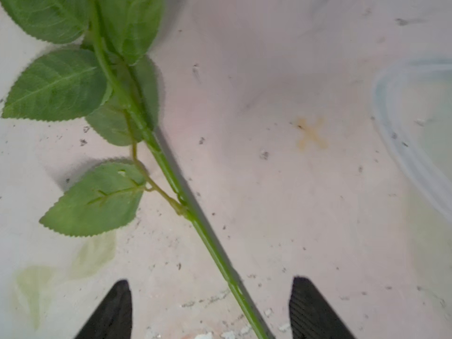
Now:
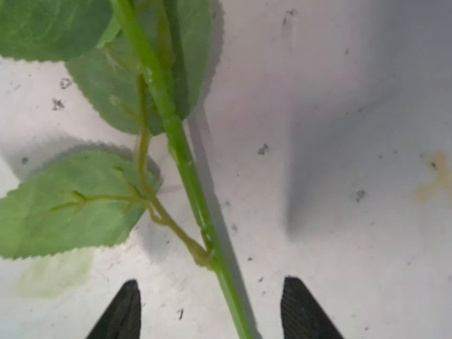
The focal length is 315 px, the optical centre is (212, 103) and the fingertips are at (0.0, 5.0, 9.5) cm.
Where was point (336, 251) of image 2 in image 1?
[264, 195]
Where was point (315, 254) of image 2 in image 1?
[252, 201]
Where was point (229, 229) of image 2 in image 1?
[195, 196]
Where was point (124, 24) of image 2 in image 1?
[114, 86]
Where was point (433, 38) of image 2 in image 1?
[272, 60]
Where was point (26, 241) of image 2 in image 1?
[76, 223]
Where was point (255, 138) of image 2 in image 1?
[195, 135]
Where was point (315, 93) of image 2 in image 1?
[220, 102]
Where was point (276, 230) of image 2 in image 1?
[223, 190]
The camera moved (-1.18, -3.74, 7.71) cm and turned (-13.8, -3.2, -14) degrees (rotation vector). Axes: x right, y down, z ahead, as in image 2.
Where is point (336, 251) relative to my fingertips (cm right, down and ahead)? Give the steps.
Same point in image 1: (264, 195)
Lens distortion: small
Corrected for the turn = (264, 195) rotated by (13.8, 3.2, 14) degrees = (265, 129)
Disparity in y = 129 − 251 = -122 px
Pixels from centre = 129 − 103 = 26 px
Depth = (focal length × move down − pixels from centre × move ahead) ÷ disparity = (315 × (-3.74) − 26 × 7.71) ÷ (-122) = (-1178.1 − 200.46) ÷ (-122) = -1378.56 ÷ (-122) = 11.3 cm
Right of the camera ≈ 4.5 cm
Down from the camera ≈ 4.9 cm
From the fingertips = (right, down, depth) − fingertips = (4.5, 4.9, 11.3) − (0.0, 5.0, 9.5) = (4.5, -0.1, 1.8) cm
Between the fingers? no
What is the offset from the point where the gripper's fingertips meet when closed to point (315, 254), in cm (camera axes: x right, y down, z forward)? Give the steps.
Same point in image 1: (252, 201)
Lens distortion: small
Corrected for the turn = (252, 201) rotated by (13.8, 3.2, 14) degrees = (253, 132)
Disparity in y = 132 − 254 = -122 px
Pixels from centre = 132 − 103 = 29 px
Depth = (focal length × move down − pixels from centre × move ahead) ÷ disparity = (315 × (-3.74) − 29 × 7.71) ÷ (-122) = (-1178.1 − 223.59) ÷ (-122) = -1401.69 ÷ (-122) = 11.5 cm
Right of the camera ≈ 3.8 cm
Down from the camera ≈ 5.1 cm
From the fingertips = (right, down, depth) − fingertips = (3.8, 5.1, 11.5) − (0.0, 5.0, 9.5) = (3.8, 0.1, 2.0) cm
Between the fingers? no
